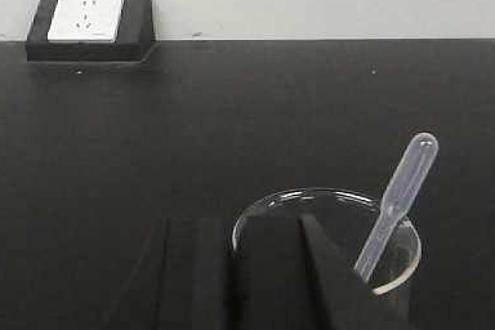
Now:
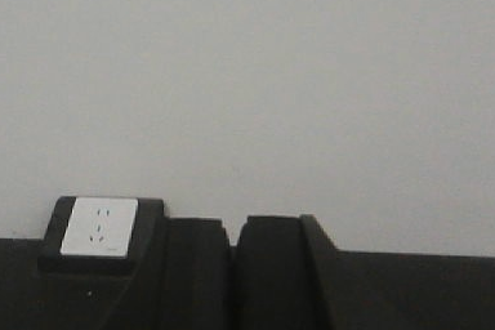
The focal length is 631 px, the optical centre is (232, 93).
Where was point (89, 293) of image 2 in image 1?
[78, 72]
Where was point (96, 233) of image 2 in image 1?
[82, 21]
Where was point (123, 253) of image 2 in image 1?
[111, 36]
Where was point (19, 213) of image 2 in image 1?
[4, 12]
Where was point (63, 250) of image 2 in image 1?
[51, 37]
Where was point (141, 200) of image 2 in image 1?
out of view
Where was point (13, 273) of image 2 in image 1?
[0, 62]
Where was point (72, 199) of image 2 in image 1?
out of view
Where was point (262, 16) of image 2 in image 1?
out of view
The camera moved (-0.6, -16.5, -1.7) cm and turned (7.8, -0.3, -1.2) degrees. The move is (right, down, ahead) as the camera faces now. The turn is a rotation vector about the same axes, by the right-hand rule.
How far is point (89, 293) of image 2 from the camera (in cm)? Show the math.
In image 1: (78, 72)
Lens distortion: small
With the camera's turn undone = (78, 72) rotated by (-7.8, 0.3, 1.2) degrees = (80, 155)
Disparity in y = 155 - 293 = -138 px
Pixels from centre = 155 - 93 = 62 px
Depth = (focal length * move down - pixels from centre * move ahead) / disparity = (631 * (-16.5) - 62 * (-1.7)) / (-138) = (-10411.5 - (-105.4)) / (-138) = -10306.1 / (-138) = 74.7 cm
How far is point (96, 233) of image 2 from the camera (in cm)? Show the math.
In image 1: (82, 21)
Lens distortion: small
With the camera's turn undone = (82, 21) rotated by (-7.8, 0.3, 1.2) degrees = (87, 104)
Disparity in y = 104 - 233 = -129 px
Pixels from centre = 104 - 93 = 11 px
Depth = (focal length * move down - pixels from centre * move ahead) / disparity = (631 * (-16.5) - 11 * (-1.7)) / (-129) = (-10411.5 - (-18.7)) / (-129) = -10392.8 / (-129) = 80.6 cm
